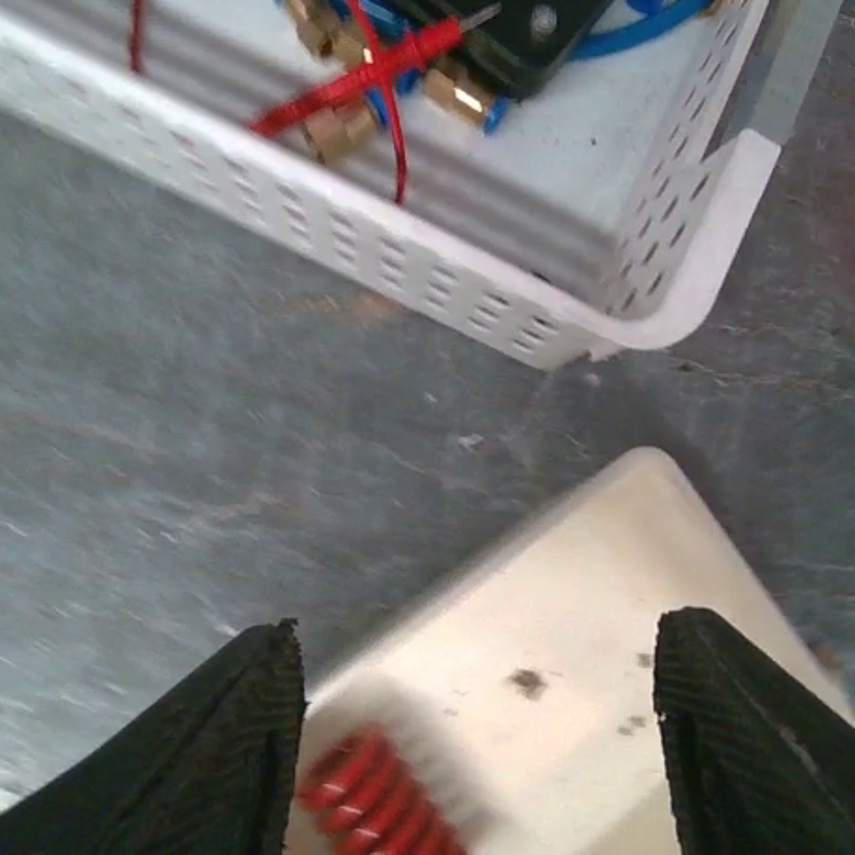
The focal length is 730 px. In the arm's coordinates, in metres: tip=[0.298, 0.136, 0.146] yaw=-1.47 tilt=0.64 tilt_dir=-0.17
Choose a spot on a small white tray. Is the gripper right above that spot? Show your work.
Small white tray: at (609, 594)
Where the gripper would land: (382, 572)
Gap right in the picture ≈ 0.057 m
Gap up in the picture ≈ -0.004 m
Picture right, in the arm's axes = (cos(yaw), sin(yaw)) = (cos(-1.47), sin(-1.47)) = (0.101, -0.995)
Picture up, in the arm's axes = (-sin(yaw), cos(yaw)) = (0.995, 0.101)
Move = gap right · picture right + gap up · picture up = 0.057 · (0.101, -0.995) + (-0.004) · (0.995, 0.101) = (0.002, -0.057) m
New position = tip + move = (0.298, 0.136) + (0.002, -0.057) = (0.300, 0.079) m
Distance to move = √(0.002² + (-0.057)²) = 0.057 m
Lined up (within 0.02 m)? 0.057 ≥ 0.02, so no
